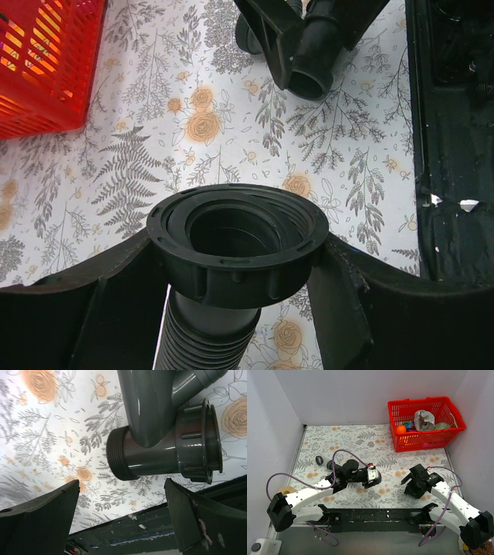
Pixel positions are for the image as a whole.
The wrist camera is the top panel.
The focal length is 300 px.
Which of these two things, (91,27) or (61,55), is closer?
(61,55)

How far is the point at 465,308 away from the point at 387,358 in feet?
0.10

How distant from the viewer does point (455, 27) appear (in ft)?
1.08

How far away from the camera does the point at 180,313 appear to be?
12.5cm

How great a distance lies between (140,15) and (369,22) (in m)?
0.35

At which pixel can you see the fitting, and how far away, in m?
(308, 58), 0.299 m

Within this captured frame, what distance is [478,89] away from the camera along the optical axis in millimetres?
306

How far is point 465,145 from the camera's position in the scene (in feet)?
0.97

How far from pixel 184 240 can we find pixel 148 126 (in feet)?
1.05

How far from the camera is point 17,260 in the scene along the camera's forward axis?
0.39 m

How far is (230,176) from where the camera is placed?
34.7cm

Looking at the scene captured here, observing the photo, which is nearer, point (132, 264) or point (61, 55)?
point (132, 264)

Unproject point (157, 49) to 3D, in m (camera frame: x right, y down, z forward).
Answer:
(-0.120, -0.200, 0.436)

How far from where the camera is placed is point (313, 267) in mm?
120

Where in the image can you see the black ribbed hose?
[205, 335]

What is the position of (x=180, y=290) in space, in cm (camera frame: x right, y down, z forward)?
(-2.0, 3.4, 10.1)

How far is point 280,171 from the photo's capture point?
0.33 m

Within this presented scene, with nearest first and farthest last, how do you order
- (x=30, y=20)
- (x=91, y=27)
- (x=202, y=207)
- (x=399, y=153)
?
(x=202, y=207)
(x=399, y=153)
(x=30, y=20)
(x=91, y=27)

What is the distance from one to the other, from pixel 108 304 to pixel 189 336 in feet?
0.21
